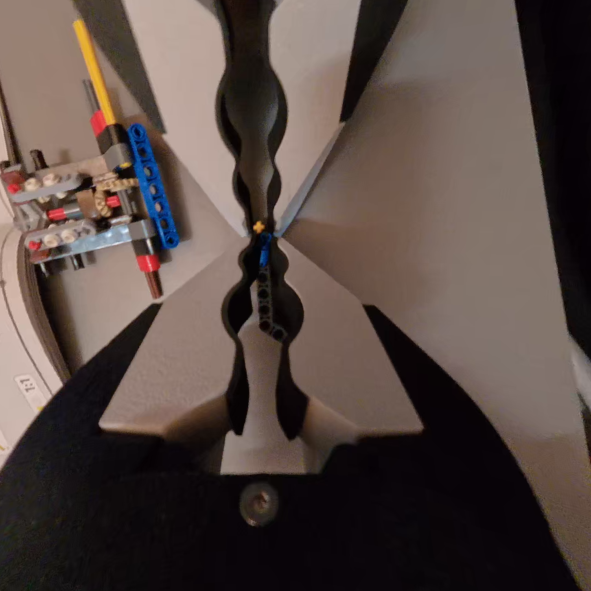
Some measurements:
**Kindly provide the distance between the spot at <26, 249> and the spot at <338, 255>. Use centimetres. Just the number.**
15.5

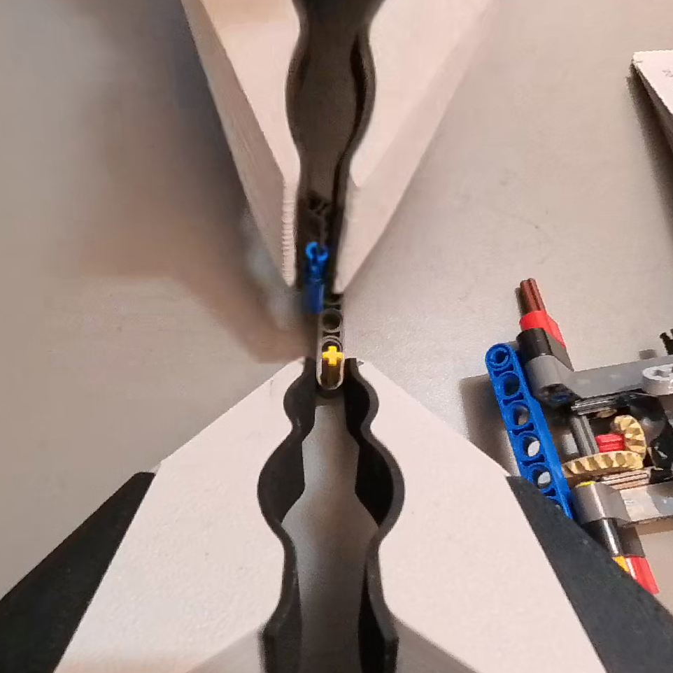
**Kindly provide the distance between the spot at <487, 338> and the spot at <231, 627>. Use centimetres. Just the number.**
11.7

